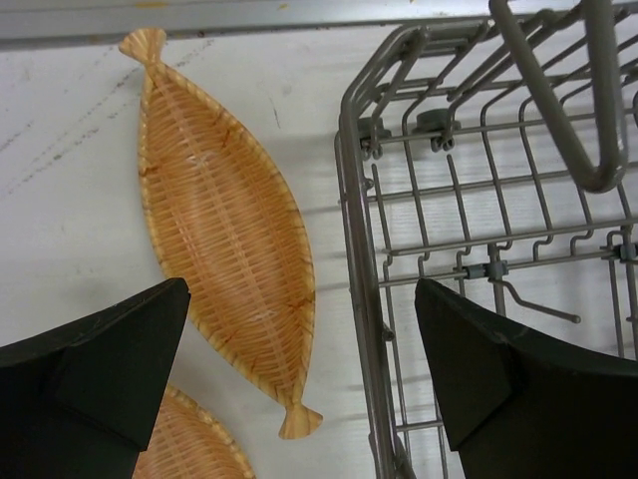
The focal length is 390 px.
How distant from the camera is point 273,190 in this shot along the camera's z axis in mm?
285

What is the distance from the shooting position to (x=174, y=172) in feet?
0.95

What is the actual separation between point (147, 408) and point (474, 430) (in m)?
0.09

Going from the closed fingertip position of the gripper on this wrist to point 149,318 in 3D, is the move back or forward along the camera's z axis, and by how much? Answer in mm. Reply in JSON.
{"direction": "back", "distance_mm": 38}

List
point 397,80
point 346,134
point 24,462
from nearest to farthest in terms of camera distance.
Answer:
point 24,462, point 346,134, point 397,80

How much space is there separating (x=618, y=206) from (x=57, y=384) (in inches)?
14.43

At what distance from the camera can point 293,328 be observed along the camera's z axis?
0.28 meters

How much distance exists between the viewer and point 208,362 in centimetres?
31.1

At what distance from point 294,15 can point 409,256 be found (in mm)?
219

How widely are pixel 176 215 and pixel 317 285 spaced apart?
12.0cm

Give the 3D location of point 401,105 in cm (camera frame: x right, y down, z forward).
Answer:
(6.1, -10.7, 29.7)

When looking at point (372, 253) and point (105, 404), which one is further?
point (372, 253)

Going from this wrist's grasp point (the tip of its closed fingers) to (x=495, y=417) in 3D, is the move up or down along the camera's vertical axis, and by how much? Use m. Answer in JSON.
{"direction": "down", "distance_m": 0.022}

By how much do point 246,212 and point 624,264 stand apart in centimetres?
30.3

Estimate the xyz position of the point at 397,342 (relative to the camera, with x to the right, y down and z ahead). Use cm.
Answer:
(6.1, 7.9, 31.4)

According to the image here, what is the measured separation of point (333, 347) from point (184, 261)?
5.28 inches

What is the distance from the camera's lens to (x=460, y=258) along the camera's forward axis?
0.28 m

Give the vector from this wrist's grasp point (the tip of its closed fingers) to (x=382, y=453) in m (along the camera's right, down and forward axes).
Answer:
(0.032, 0.072, 0.014)

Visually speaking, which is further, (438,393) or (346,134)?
(346,134)

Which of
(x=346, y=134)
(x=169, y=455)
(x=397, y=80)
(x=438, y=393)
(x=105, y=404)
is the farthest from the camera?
(x=169, y=455)

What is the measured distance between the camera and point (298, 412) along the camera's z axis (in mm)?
262

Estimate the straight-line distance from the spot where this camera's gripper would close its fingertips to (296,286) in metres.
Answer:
0.14

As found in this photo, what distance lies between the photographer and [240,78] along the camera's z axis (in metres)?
0.31

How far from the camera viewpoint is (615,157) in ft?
0.25

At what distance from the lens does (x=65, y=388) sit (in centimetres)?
7.4

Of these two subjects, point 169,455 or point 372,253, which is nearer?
point 372,253

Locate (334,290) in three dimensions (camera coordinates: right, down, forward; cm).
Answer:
(1.1, 3.7, 31.4)
